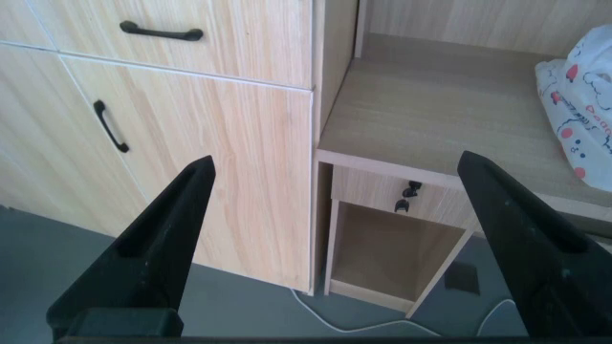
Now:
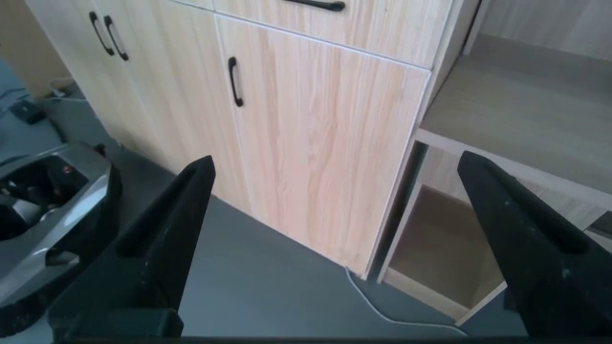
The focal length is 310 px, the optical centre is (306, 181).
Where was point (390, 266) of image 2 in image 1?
[332, 278]
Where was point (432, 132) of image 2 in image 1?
[332, 151]
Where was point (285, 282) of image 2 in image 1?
[230, 320]
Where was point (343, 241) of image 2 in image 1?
[279, 265]
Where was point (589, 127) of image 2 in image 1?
[477, 118]
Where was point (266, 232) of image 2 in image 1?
[200, 270]
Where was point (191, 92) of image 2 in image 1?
[66, 142]
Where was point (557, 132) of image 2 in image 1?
[450, 128]
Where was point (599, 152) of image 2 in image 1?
[488, 142]
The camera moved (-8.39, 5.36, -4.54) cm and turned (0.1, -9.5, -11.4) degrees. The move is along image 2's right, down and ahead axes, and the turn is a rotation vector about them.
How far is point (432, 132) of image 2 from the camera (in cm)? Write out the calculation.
In image 1: (332, 151)
Lens distortion: small
With the camera's turn undone = (332, 151) rotated by (-0.1, 9.5, 11.4) degrees = (390, 162)
Parallax in x = 390 - 432 = -42 px
Pixels from centre = 390 - 306 = 84 px
Depth = (focal length × move right - pixels from centre × move ahead) / parallax = (310 × (-8.39) - 84 × (-4.54)) / (-42) = (-2600.9 - (-381.36)) / (-42) = -2219.54 / (-42) = 52.8 cm
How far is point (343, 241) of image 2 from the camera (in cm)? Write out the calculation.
In image 1: (279, 265)
Lens distortion: small
With the camera's turn undone = (279, 265) rotated by (-0.1, 9.5, 11.4) degrees = (314, 263)
Parallax in x = 314 - 343 = -29 px
Pixels from centre = 314 - 306 = 8 px
Depth = (focal length × move right - pixels from centre × move ahead) / parallax = (310 × (-8.39) - 8 × (-4.54)) / (-29) = (-2600.9 - (-36.32)) / (-29) = -2564.58 / (-29) = 88.4 cm
